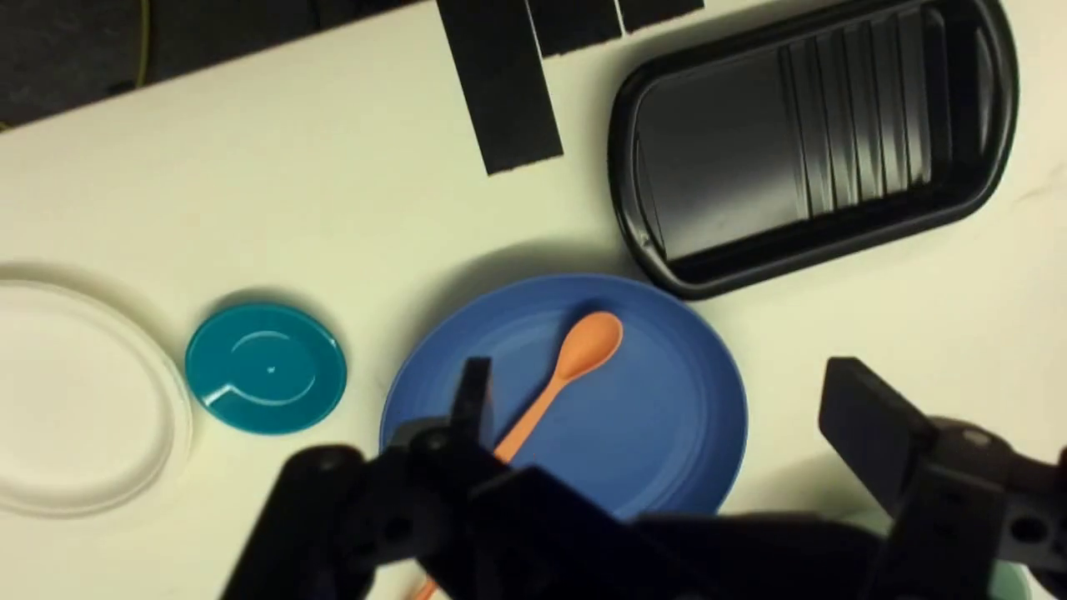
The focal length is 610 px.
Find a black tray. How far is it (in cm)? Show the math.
Location: (717, 158)
Opposite edges: (614, 198), (1017, 77)
Size in the image = √((1017 - 614)² + (198 - 77)²) = 421 px
True size ≈ 26.1 cm
Depth = focal length · true size / size in the image = 610 · 26.1 / 421 = 37.8 cm
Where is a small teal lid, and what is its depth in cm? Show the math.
Location: (267, 367)
Opposite edges: (189, 343), (342, 393)
Size in the image = √((342 - 189)² + (393 - 343)²) = 161 px
True size ≈ 9.9 cm
Depth = focal length · true size / size in the image = 610 · 9.9 / 161 = 37.5 cm
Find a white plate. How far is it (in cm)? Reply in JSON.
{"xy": [76, 400], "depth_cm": 40.1}
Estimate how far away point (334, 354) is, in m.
0.403
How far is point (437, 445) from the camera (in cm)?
11.3
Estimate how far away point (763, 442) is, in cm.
47.5
